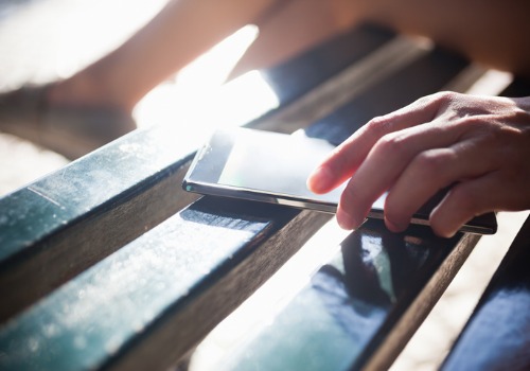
In the real world, the longest dimension of the smartphone at x=280, y=174 is about 138mm.
